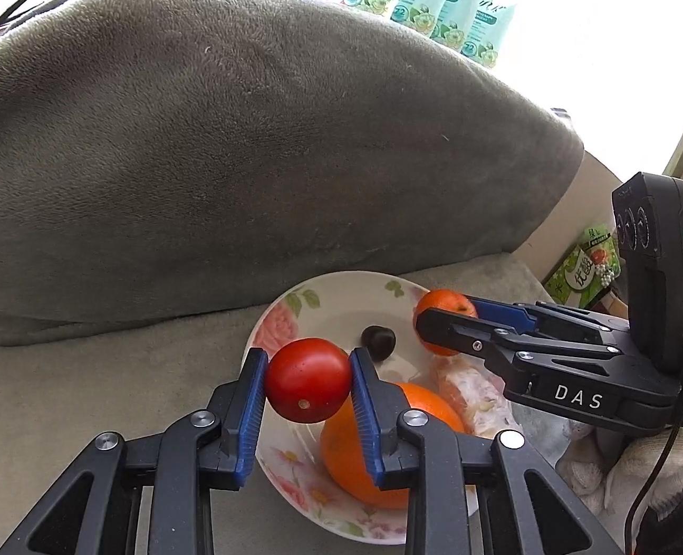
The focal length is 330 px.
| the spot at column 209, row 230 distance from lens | 15.1 centimeters |
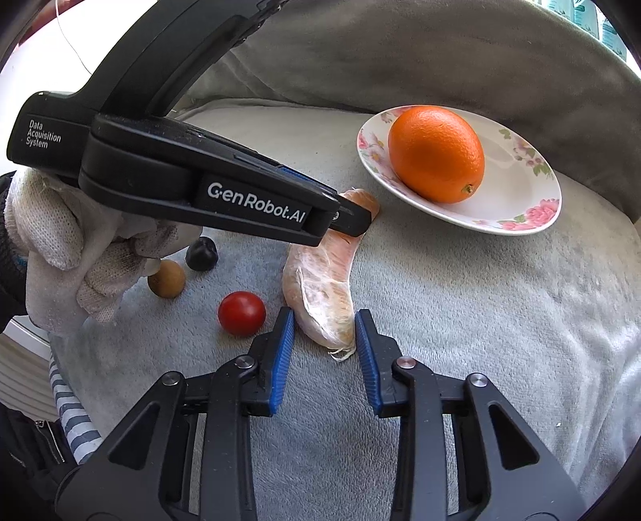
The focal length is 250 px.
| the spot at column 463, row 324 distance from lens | 11.4 centimeters |
